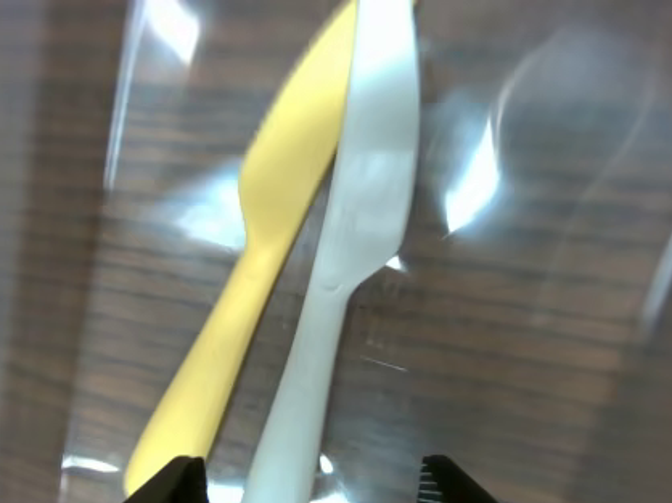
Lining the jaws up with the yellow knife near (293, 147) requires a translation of 0 centimeters left and 5 centimeters up.
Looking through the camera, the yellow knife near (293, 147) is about 14 centimeters away.
